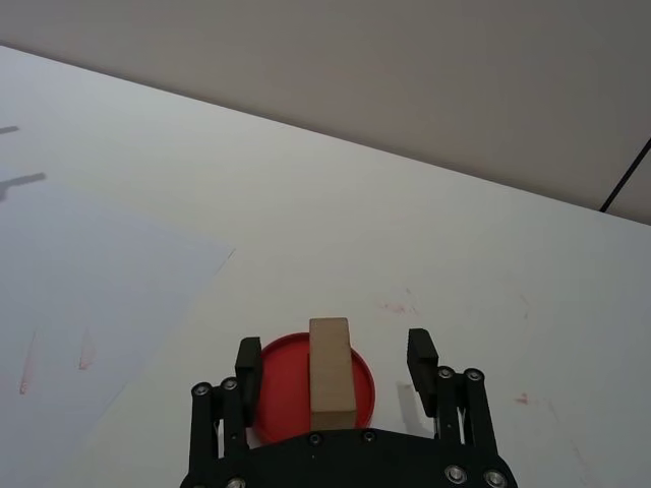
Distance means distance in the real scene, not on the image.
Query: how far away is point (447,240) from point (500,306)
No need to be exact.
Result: Roughly 6 cm
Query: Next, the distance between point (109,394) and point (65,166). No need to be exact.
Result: Roughly 21 cm
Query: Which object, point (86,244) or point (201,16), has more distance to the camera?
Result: Point (201,16)
